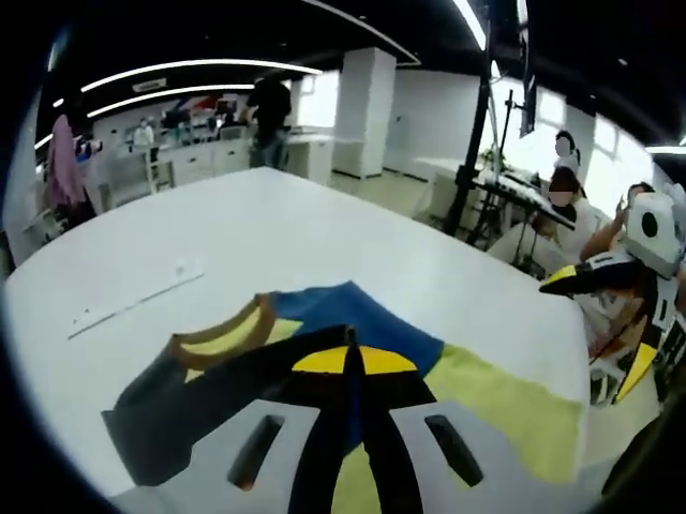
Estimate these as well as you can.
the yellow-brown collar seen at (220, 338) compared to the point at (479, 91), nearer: yellow-brown collar seen at (220, 338)
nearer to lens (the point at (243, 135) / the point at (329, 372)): point at (329, 372)
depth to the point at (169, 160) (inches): 55
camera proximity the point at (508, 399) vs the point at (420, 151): point at (508, 399)
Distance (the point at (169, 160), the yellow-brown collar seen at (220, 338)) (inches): 83
